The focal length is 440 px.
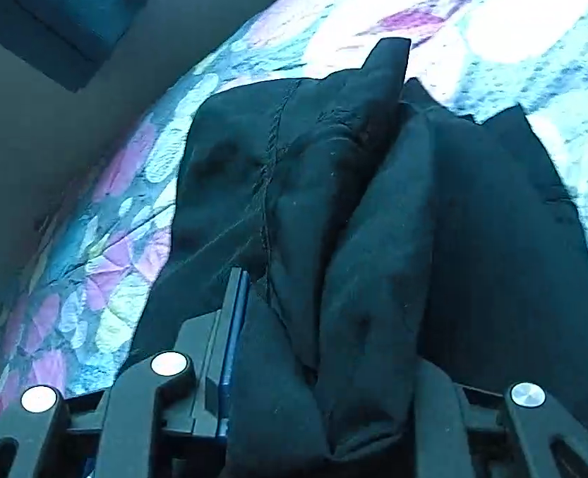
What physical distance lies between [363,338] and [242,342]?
27 millimetres

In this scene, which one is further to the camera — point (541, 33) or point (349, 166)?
point (541, 33)

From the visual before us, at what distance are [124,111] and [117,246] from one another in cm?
55.7

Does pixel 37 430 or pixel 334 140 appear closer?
pixel 37 430

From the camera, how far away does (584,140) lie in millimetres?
184

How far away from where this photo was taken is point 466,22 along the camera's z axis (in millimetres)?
284

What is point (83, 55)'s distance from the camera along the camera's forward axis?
709mm

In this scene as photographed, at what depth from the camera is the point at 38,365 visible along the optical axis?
57.6 cm

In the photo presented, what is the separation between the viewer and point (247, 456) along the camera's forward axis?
0.249ft

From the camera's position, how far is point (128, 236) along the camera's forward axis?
55.6 centimetres

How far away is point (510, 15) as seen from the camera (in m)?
0.254

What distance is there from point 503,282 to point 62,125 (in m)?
1.184

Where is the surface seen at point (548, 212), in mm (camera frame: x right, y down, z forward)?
(114, -8, 172)

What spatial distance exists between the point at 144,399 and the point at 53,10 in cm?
83.3

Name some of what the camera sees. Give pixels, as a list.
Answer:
- black fabric (350,234)

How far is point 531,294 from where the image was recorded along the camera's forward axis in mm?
154

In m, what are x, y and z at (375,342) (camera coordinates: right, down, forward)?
(0.018, 0.023, 0.092)

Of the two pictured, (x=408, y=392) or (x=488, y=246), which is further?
(x=488, y=246)
